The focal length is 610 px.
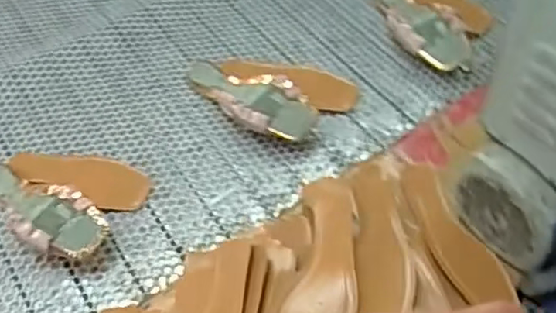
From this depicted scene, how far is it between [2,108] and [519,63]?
2.481 feet

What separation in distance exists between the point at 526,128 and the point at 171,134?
501 millimetres

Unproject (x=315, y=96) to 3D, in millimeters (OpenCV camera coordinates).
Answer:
(57, -92, 933)

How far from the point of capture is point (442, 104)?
0.90 m

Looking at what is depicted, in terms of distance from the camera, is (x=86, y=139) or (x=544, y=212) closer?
(x=544, y=212)

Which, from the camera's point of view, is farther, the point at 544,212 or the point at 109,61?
the point at 109,61

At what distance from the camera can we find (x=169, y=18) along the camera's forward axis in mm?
1052

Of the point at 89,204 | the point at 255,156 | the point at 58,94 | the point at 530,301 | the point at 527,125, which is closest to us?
the point at 527,125

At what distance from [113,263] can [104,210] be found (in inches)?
3.18

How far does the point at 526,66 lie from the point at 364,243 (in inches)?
10.47

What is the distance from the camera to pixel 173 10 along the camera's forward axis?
106.5 cm

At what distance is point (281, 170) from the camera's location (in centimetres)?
86.2

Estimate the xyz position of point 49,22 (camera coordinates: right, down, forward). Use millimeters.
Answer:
(-405, -237, 1056)

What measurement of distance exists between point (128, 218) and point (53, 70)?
1.053 feet

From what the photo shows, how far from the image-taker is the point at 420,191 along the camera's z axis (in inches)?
31.38

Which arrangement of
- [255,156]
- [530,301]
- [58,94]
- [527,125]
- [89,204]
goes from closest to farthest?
[527,125] < [530,301] < [89,204] < [255,156] < [58,94]

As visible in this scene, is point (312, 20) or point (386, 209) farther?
point (312, 20)

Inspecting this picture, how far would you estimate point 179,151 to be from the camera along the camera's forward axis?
2.923 ft

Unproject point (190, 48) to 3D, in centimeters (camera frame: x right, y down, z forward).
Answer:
(-14.7, -18.1, 101.4)

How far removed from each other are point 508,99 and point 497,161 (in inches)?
3.23

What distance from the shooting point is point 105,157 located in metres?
0.89

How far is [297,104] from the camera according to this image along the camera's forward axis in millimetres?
868

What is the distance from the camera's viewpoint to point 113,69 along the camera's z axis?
0.99m
